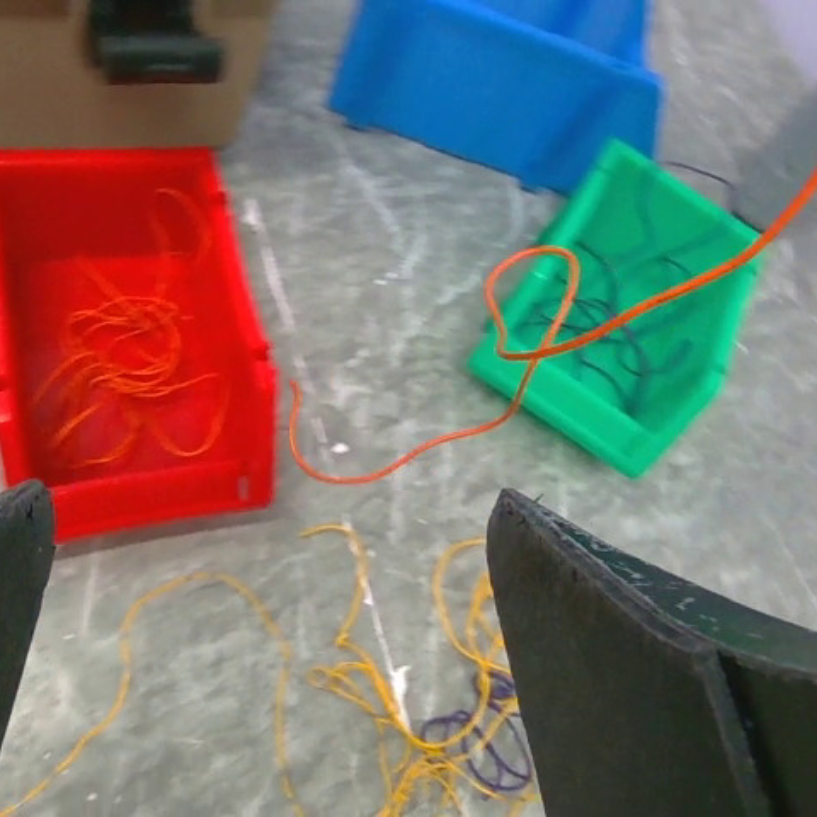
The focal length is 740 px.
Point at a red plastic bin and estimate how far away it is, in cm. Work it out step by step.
Pixel: (99, 222)
Endpoints: (104, 151), (148, 522)
Apparent size = sqrt((148 - 104)**2 + (522 - 151)**2) = 374 px
Real size ~ 18.1 cm
Depth = focal length * real size / apparent size = 740 * 18.1 / 374 = 35.8 cm
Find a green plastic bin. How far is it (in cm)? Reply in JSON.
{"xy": [625, 228], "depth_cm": 50.6}
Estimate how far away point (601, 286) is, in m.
0.515
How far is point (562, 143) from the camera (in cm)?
50.3
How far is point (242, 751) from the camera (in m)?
0.336
